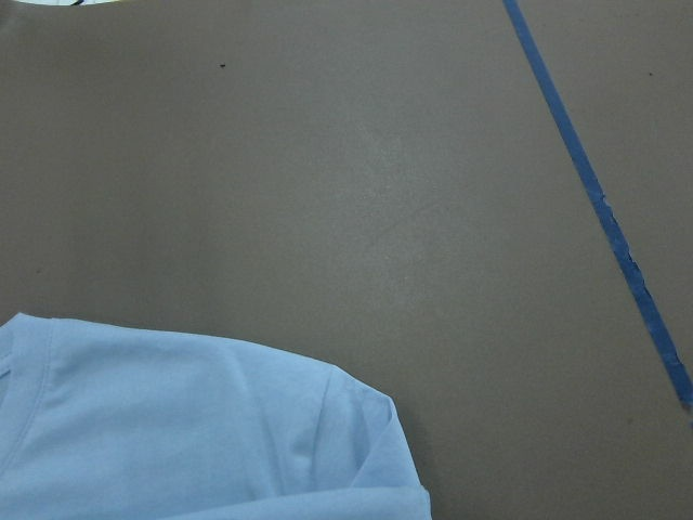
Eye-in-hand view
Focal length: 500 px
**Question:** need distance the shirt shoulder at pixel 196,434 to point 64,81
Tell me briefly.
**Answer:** About 25.5 centimeters apart.

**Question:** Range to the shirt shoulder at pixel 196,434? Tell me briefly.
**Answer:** 24.2 centimeters or so.

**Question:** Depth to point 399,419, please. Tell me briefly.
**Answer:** Point 399,419 sits about 24.8 centimeters away.

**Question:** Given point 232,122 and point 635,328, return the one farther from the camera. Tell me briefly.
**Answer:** Point 232,122 is further.

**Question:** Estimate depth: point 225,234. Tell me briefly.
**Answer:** Close to 28.9 centimeters.

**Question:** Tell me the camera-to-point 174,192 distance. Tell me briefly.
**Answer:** I'd say 30.1 centimeters.

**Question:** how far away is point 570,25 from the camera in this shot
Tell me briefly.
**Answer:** Its depth is about 36.7 centimeters.

